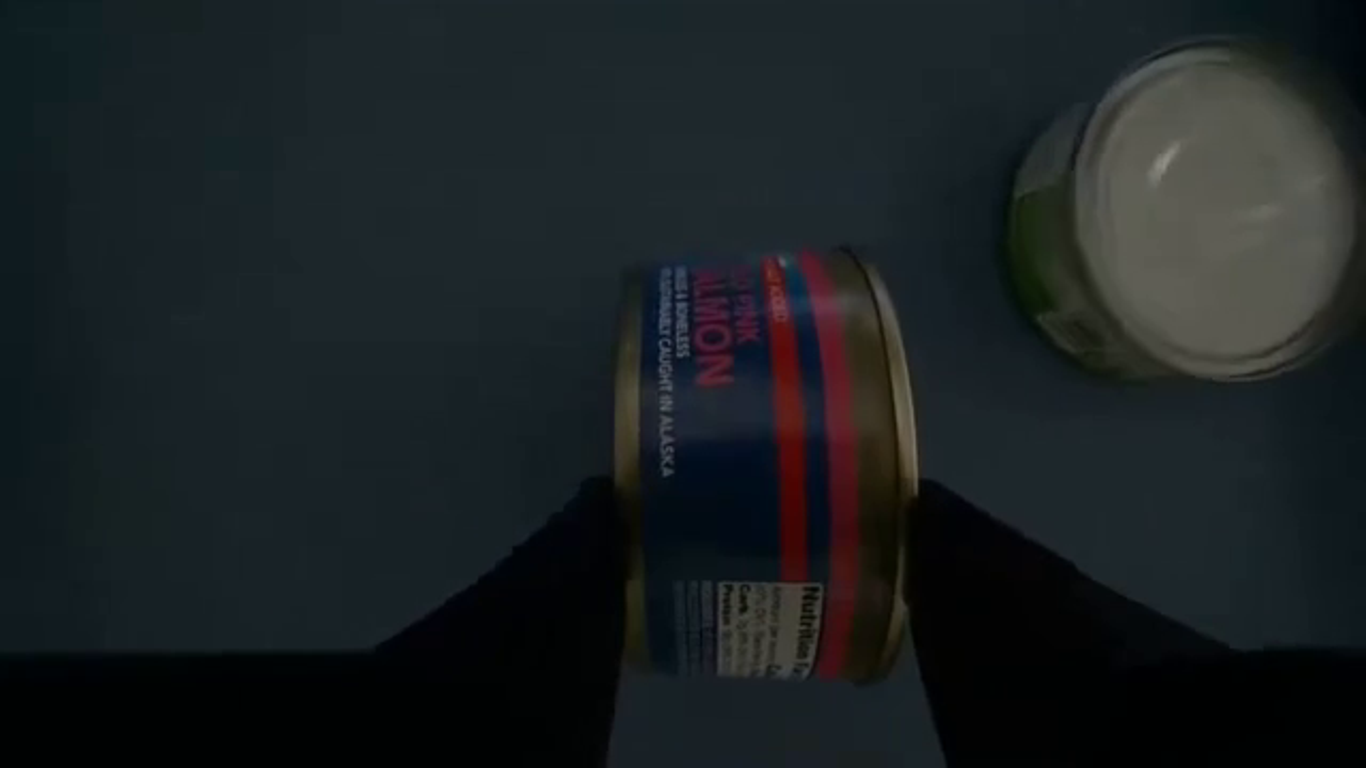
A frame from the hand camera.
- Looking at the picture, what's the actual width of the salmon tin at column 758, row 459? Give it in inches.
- 1.6in
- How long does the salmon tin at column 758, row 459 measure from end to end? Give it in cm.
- 6.5cm
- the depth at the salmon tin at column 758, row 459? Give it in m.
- 0.094m
